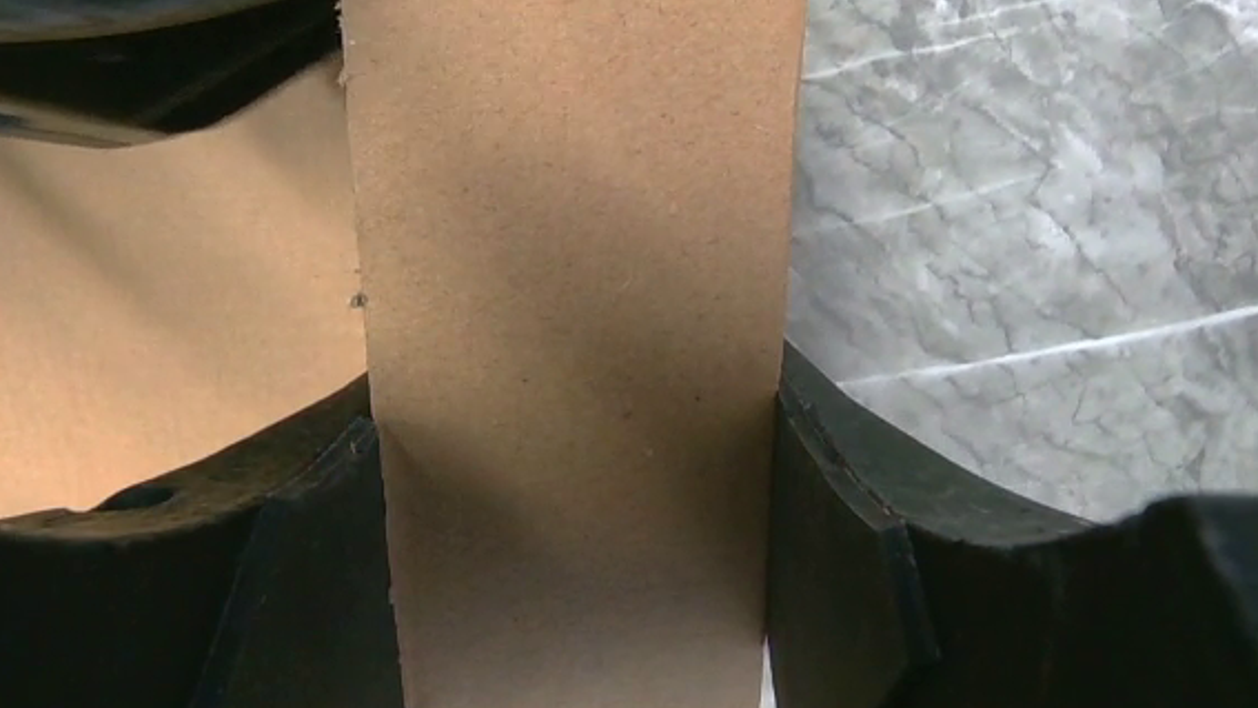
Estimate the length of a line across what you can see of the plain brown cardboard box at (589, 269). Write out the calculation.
Physical span ≈ 4.8 cm
Endpoints: (362, 269), (784, 269)
Apparent span = 784 − 362 = 422 px
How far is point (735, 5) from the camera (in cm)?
9.3
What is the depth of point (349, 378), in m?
0.20
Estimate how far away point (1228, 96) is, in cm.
18.4
